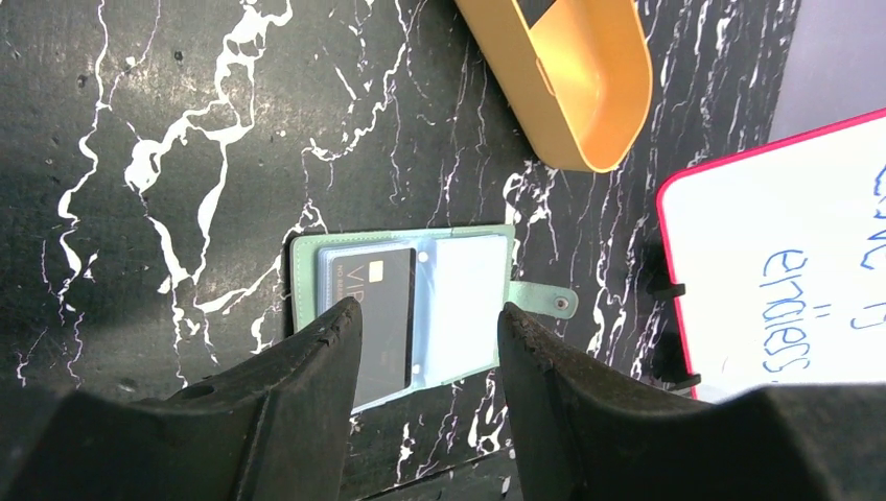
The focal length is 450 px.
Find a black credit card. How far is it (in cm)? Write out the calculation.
Location: (370, 277)
Edge pixels: (367, 402), (370, 252)
Apparent size = sqrt((370 - 367)^2 + (402 - 252)^2) = 150 px
Physical size: about 8.5 cm
Distance from the camera = focal length * physical size / apparent size = 450 * 8.5 / 150 = 25.5 cm
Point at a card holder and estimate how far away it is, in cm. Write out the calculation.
Location: (463, 286)
Edge pixels: (430, 229), (439, 384)
Apparent size = sqrt((439 - 430)^2 + (384 - 229)^2) = 155 px
Physical size: about 10.1 cm
Distance from the camera = focal length * physical size / apparent size = 450 * 10.1 / 155 = 29.3 cm
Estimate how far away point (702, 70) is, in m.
0.467
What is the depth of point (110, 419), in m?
0.039
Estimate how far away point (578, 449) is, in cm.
6.6
